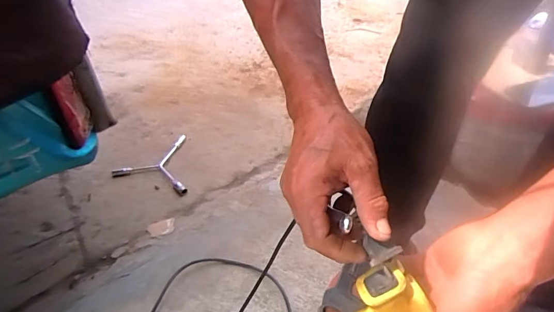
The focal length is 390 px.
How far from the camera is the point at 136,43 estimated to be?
170.2 centimetres

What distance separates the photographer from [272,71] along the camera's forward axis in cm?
153.2

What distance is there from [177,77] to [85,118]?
927mm

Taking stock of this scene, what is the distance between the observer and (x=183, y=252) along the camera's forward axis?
0.92m

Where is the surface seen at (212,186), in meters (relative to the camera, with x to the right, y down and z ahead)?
(-0.183, 0.086, 1.108)

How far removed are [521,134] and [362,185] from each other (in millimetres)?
794

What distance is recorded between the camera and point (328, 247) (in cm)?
31.4

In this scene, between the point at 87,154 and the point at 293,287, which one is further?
the point at 293,287

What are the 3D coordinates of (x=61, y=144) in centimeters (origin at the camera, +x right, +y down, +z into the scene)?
(-32.9, -1.8, 59.5)

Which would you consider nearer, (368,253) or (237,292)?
(368,253)

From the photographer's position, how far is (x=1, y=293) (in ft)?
2.95

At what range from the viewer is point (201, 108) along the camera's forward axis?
1342mm

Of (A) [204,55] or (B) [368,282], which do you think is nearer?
(B) [368,282]

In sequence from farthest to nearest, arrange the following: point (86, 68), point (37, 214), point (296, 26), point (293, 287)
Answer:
point (37, 214)
point (293, 287)
point (86, 68)
point (296, 26)

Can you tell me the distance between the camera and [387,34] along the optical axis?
180.3 centimetres

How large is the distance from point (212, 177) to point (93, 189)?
338 millimetres

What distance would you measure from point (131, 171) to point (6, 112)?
65.9cm

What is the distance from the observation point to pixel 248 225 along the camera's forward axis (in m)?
0.96

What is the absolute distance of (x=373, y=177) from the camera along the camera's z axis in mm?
314

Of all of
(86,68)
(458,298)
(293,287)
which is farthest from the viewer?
(293,287)

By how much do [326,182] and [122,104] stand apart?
1201mm

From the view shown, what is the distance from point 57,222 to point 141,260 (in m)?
0.30

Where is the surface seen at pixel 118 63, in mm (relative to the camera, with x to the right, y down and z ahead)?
(-638, -371, 1570)
